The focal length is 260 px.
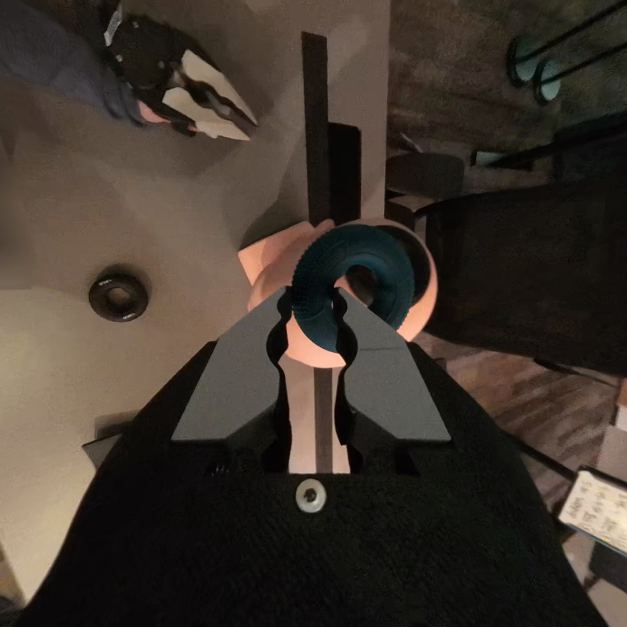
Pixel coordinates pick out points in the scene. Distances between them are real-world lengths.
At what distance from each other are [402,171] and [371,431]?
0.644 meters

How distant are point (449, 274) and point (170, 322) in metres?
0.820

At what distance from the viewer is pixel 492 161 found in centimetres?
158.6

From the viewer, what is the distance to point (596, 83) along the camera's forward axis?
73.16 inches

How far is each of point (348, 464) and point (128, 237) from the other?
2.357ft

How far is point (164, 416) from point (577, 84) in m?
2.959

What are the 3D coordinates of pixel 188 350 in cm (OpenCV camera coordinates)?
(-23.1, 6.8, 48.6)

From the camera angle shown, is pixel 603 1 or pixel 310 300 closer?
pixel 310 300

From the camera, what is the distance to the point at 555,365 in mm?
1473

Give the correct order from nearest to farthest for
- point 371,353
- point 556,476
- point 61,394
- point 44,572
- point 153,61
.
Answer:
point 371,353 → point 153,61 → point 61,394 → point 44,572 → point 556,476

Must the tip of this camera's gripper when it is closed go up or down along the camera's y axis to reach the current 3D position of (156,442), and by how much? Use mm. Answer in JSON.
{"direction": "down", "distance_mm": 45}

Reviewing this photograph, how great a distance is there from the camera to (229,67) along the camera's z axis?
1.375 feet

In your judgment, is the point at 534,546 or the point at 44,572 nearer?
the point at 534,546

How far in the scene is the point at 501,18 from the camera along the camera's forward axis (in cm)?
141.9

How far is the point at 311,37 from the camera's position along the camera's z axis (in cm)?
45.7

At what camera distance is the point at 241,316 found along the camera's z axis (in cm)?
51.2

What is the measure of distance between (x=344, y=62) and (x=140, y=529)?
0.676m

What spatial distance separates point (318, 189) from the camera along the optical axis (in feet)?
1.706

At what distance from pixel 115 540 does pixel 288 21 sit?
2.156ft

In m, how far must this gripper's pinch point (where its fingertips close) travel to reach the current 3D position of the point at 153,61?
0.358

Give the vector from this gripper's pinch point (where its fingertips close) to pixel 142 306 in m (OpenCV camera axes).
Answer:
(-0.276, 0.003, 0.272)

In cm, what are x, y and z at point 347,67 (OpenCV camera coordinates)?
(6.3, -46.0, 49.3)

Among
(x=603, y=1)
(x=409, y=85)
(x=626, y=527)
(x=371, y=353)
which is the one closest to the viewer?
(x=371, y=353)

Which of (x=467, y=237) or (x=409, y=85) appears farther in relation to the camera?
(x=409, y=85)

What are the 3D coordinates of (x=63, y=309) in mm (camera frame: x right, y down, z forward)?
(-381, -6, 401)

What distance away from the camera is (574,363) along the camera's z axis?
667mm

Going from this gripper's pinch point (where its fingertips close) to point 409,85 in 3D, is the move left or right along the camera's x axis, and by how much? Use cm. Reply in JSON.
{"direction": "right", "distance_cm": 46.8}
